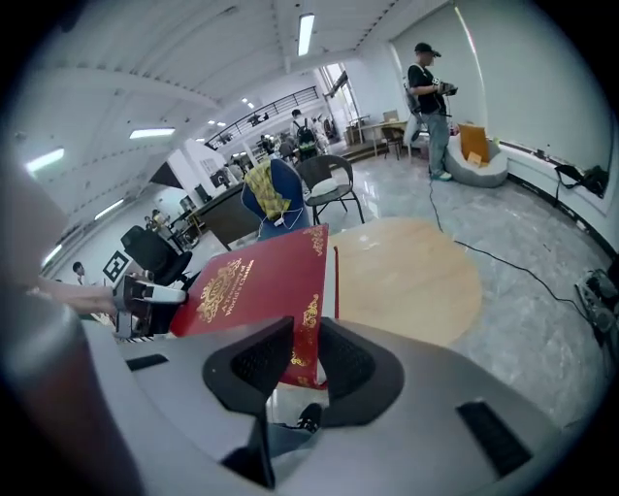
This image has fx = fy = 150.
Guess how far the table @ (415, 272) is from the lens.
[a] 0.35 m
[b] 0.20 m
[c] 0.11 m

a

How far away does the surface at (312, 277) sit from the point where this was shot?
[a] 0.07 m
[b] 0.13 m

b

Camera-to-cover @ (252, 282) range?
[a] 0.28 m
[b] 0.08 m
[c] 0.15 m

c

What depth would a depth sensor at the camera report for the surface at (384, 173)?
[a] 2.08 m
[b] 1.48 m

a

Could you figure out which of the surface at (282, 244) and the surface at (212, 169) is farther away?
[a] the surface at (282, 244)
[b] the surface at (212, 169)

b

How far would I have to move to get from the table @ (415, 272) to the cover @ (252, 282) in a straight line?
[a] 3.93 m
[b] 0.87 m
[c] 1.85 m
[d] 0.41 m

d

